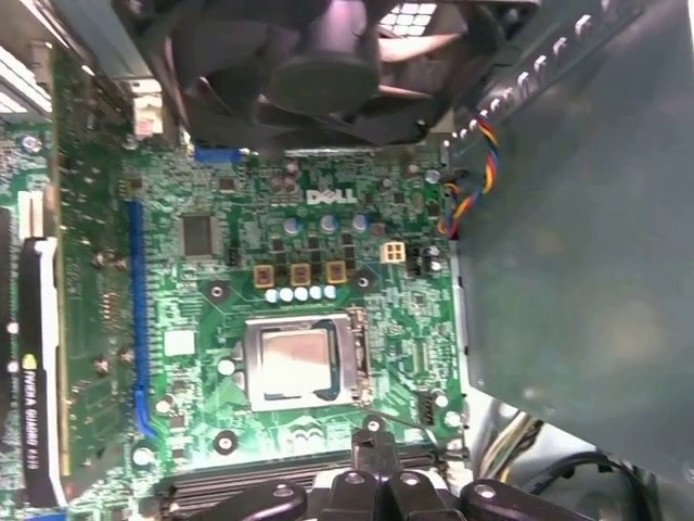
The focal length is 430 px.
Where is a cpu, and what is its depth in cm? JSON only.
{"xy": [295, 360], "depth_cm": 21.4}
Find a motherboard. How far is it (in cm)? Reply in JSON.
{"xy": [217, 293], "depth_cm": 21.8}
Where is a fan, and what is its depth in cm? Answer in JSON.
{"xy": [316, 65], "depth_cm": 11.8}
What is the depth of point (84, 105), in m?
0.164
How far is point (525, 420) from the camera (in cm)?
22.2
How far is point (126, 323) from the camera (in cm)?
19.0
